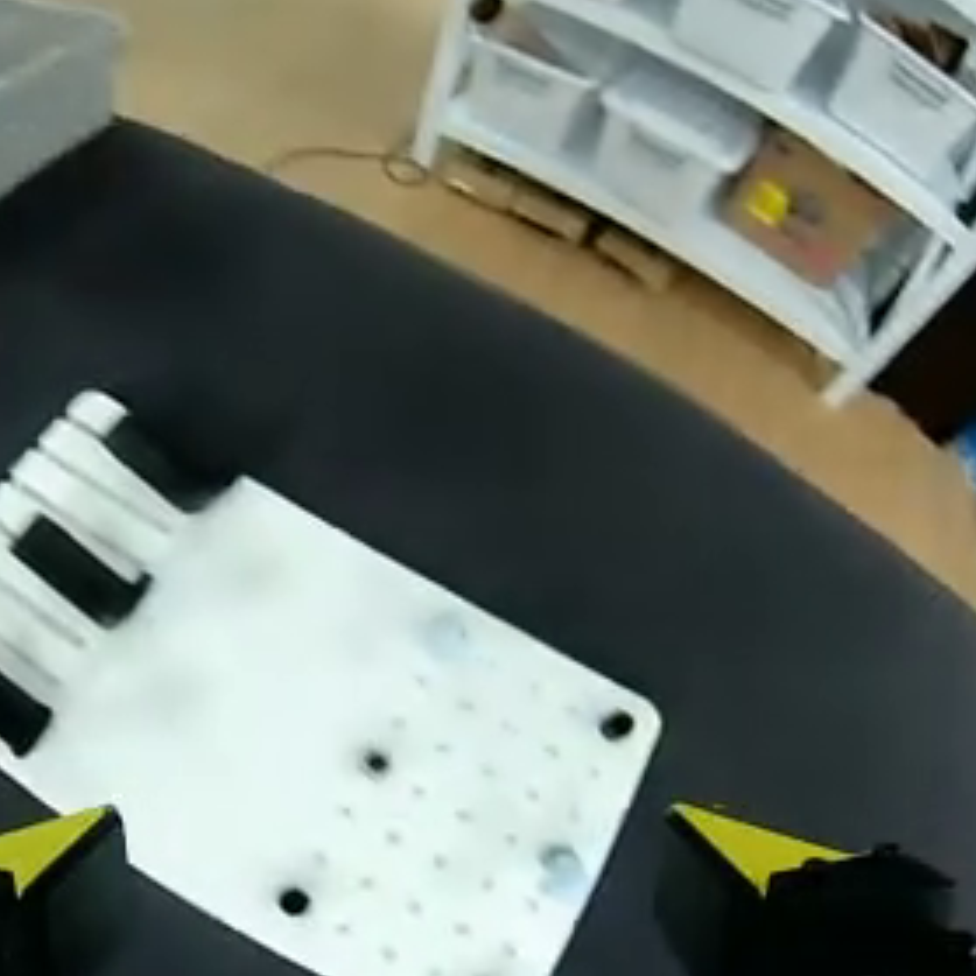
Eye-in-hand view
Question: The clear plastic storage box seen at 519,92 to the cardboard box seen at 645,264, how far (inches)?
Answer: 19.0 inches

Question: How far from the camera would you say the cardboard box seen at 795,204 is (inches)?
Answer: 52.3 inches

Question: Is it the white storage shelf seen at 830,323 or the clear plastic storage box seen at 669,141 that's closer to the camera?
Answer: The clear plastic storage box

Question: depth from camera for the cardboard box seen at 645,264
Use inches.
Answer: 60.3 inches

